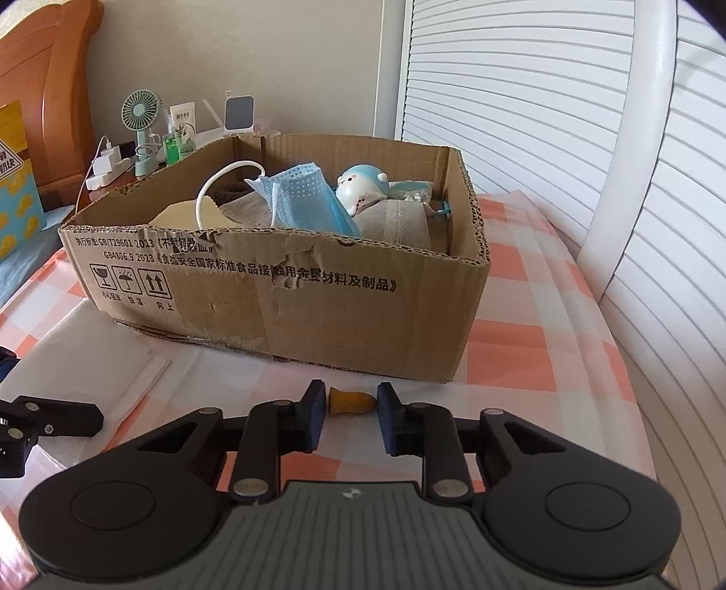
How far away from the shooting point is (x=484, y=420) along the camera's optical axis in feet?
0.283

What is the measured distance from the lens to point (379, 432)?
0.506ft

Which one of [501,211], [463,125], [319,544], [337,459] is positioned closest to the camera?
[319,544]

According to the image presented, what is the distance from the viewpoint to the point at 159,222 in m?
0.210

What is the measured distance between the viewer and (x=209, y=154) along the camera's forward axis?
304 mm

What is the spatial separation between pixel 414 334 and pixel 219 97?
93.2 cm

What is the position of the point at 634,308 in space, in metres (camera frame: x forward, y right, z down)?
(0.232, 0.264, -0.003)

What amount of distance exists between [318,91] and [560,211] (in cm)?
74.7

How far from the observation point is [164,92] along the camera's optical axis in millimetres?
686

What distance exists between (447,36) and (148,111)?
68.0 cm

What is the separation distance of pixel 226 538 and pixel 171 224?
0.744ft

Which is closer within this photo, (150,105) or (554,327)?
(554,327)

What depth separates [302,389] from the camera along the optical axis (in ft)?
0.563

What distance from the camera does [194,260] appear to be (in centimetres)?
14.7

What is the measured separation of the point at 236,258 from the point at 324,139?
9.75 inches

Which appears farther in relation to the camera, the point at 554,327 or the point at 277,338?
the point at 554,327

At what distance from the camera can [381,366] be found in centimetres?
16.7

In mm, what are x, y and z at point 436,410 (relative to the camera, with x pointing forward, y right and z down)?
(95, 26, 29)

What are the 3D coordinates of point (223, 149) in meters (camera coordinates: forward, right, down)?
(0.324, -0.140, -0.179)

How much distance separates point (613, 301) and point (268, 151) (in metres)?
0.400

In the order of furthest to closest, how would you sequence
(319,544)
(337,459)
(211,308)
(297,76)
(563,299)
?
(297,76) > (563,299) > (211,308) > (337,459) > (319,544)

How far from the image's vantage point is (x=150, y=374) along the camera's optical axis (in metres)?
0.172

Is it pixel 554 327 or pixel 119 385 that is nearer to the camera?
pixel 119 385
